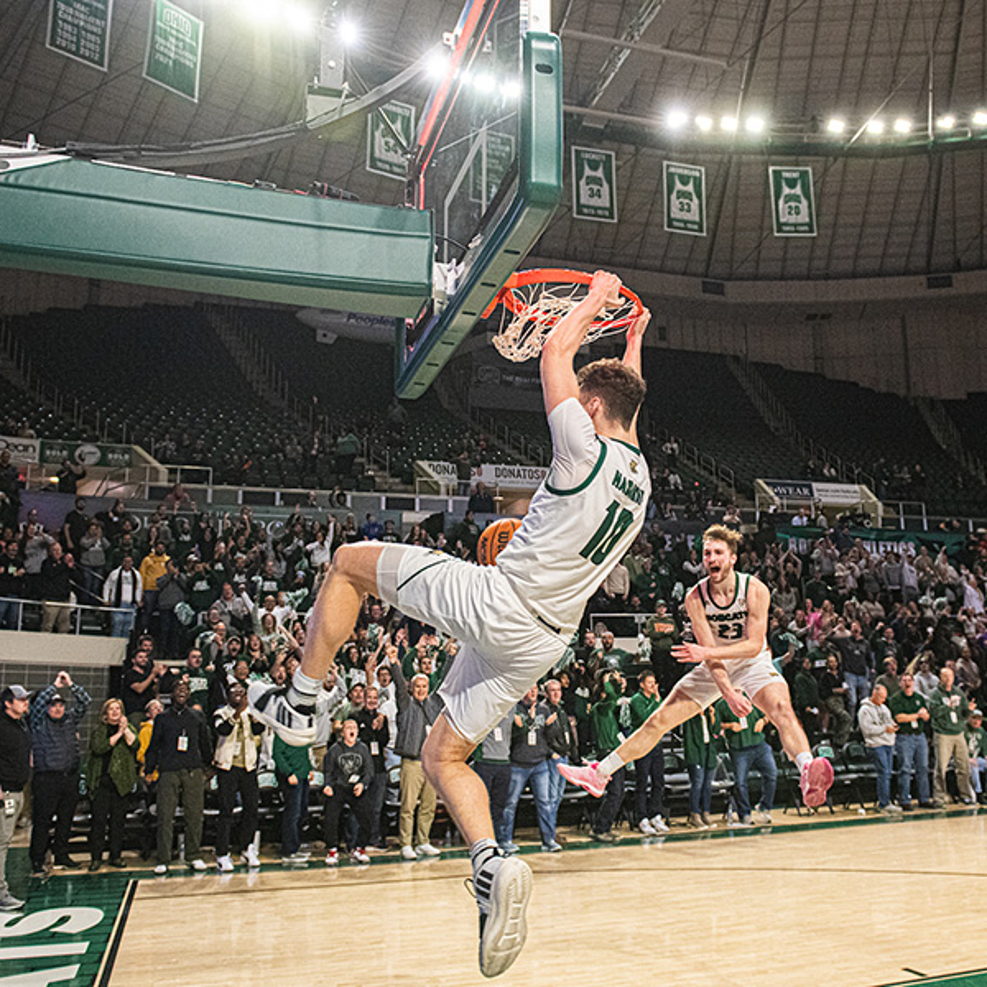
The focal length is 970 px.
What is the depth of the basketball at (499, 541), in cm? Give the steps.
Edges: (510, 518), (480, 564)
Actual size ≈ 35.5 cm
Apparent size = √((510 − 480)² + (564 − 518)²) = 55 px
Depth = focal length × actual size / apparent size = 970 × 35.5 / 55 = 626.1 cm
